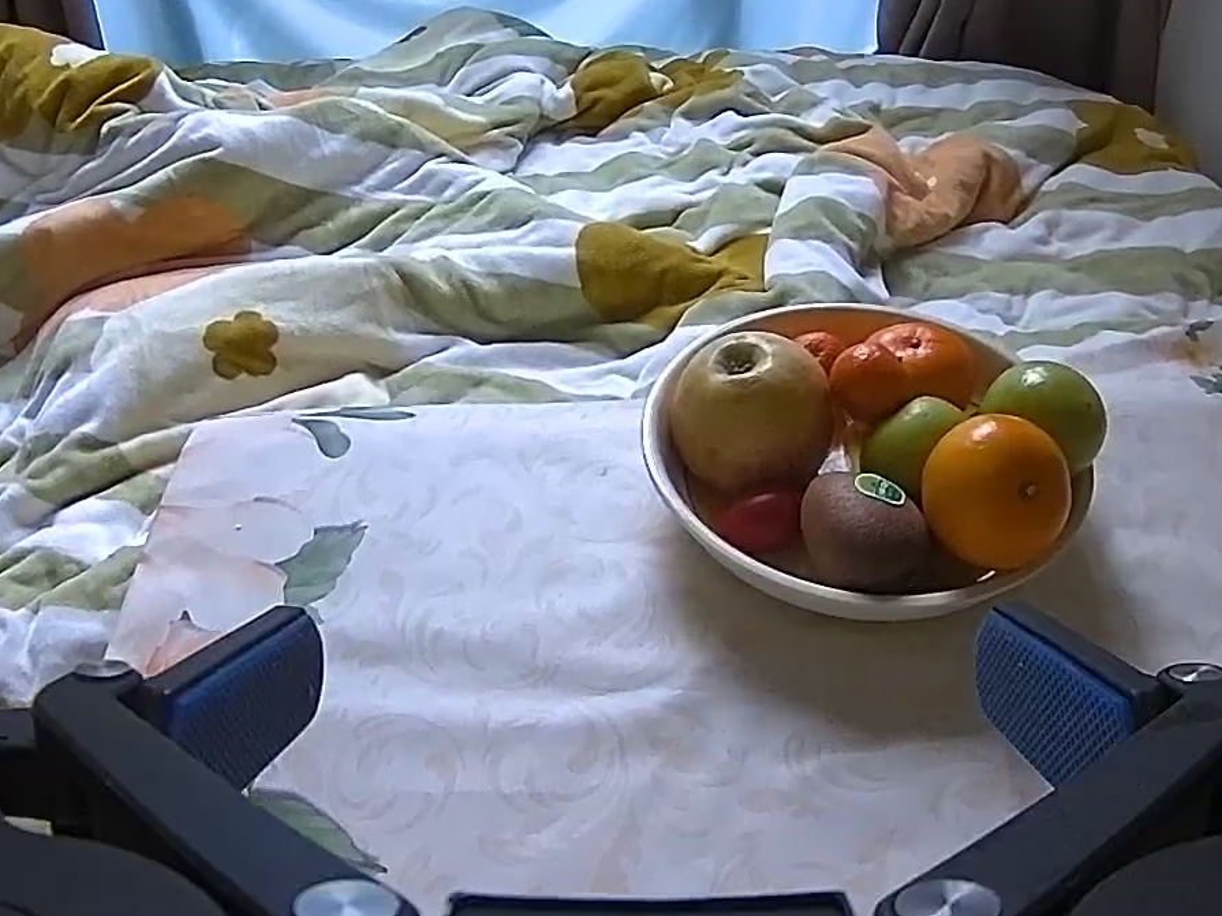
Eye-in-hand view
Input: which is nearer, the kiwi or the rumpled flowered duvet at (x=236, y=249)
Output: The kiwi
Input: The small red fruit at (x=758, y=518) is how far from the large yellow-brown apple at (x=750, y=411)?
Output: 1.7 inches
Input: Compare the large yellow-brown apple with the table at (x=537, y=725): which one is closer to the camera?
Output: The table
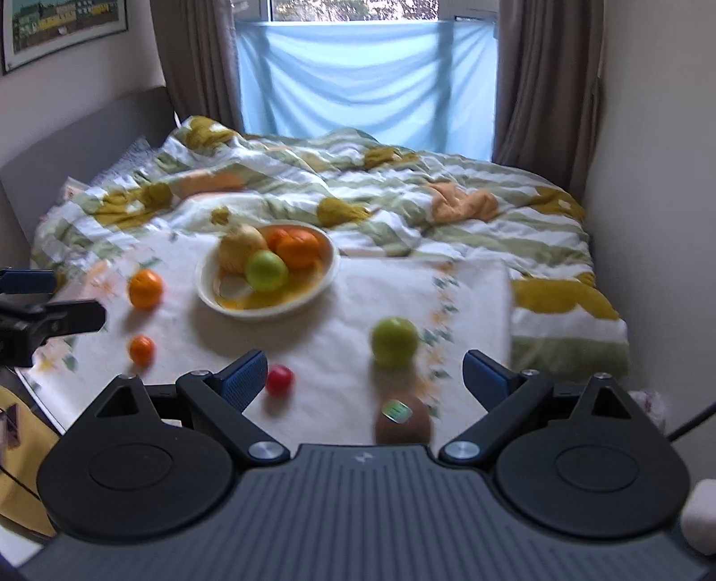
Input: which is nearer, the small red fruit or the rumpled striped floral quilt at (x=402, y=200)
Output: The small red fruit
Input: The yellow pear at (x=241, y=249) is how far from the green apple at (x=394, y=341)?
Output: 9.5 inches
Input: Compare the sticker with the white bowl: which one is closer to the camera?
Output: The sticker
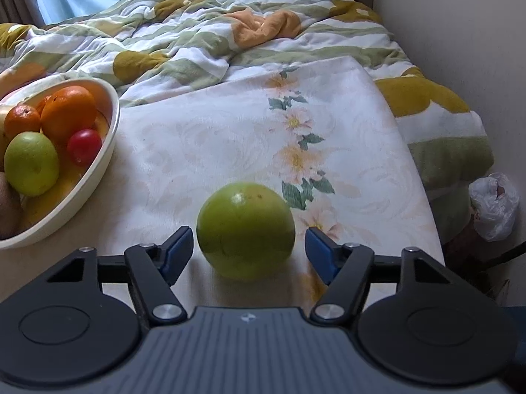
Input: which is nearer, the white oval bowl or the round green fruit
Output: The round green fruit
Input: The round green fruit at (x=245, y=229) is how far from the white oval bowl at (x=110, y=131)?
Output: 5.3 inches
